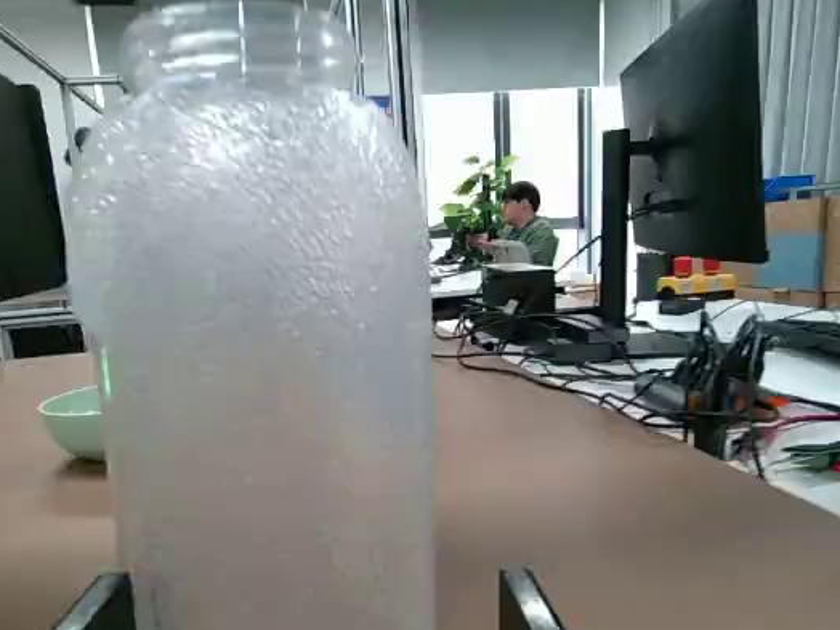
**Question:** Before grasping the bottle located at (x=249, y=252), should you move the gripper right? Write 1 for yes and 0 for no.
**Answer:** 0

